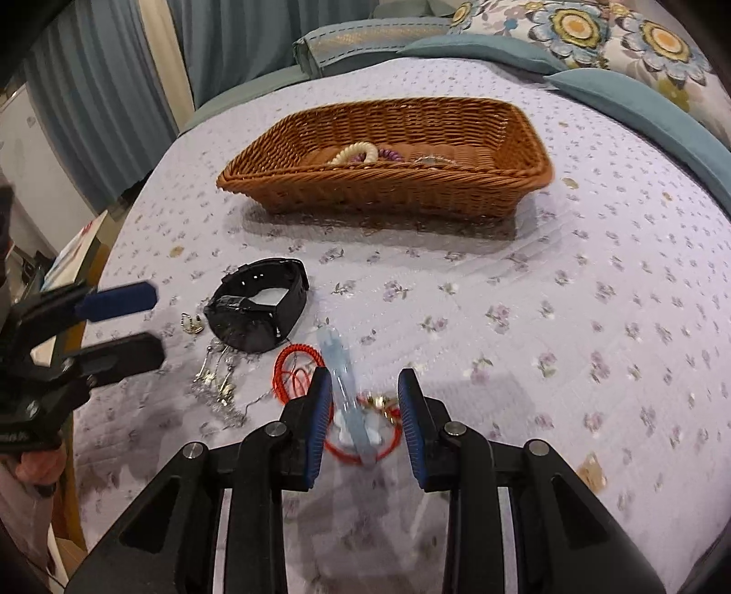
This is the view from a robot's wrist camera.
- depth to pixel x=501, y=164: 22.8 centimetres
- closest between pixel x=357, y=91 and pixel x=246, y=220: pixel x=246, y=220
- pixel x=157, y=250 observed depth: 27.0 centimetres
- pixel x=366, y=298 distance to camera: 18.5 centimetres
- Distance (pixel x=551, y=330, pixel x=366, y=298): 12.2 centimetres
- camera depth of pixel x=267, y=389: 15.5 centimetres
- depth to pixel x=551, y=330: 14.2 centimetres
